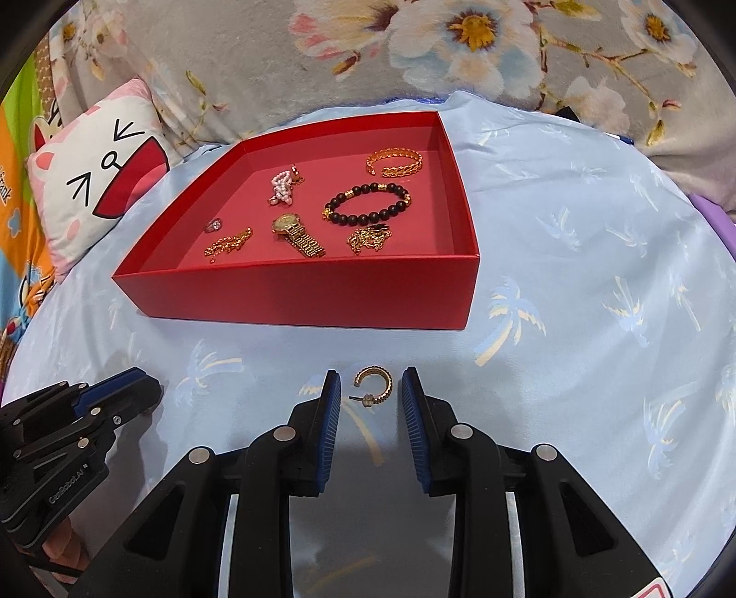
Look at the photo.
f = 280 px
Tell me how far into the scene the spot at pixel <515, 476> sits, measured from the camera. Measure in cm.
Around 6.2 centimetres
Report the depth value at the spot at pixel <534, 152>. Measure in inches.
Around 9.3 inches
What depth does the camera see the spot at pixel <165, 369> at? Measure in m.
Around 0.150 metres
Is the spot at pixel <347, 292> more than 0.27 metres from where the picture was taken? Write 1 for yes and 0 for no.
0
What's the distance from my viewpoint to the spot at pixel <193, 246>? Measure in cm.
Around 23.5 centimetres
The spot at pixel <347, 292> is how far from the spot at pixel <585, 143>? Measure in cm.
Around 34.4 centimetres
